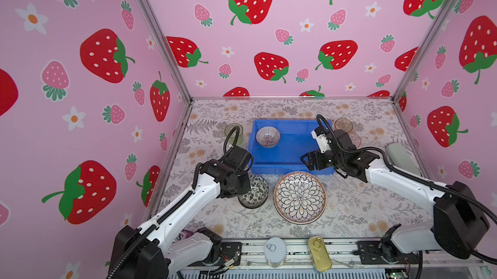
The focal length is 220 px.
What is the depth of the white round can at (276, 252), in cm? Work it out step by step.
Actual size ≈ 7.2 cm
Edge pixels: (264, 252), (287, 252)
Size in pixels = 287 - 264 = 23 px
Distance = focal length × actual size / size in pixels = 220 × 7.2 / 23 = 68.9 cm
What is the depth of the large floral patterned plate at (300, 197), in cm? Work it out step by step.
Actual size ≈ 20.9 cm
Edge pixels: (281, 216), (319, 178)
Size in pixels = √((319 - 281)² + (216 - 178)²) = 54 px
Distance = focal length × actual size / size in pixels = 220 × 20.9 / 54 = 85.1 cm
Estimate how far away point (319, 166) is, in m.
0.756
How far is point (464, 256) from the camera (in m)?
0.429
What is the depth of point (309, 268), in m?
0.731
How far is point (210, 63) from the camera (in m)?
1.110
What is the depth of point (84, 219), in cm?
62.3
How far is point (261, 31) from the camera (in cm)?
95.7
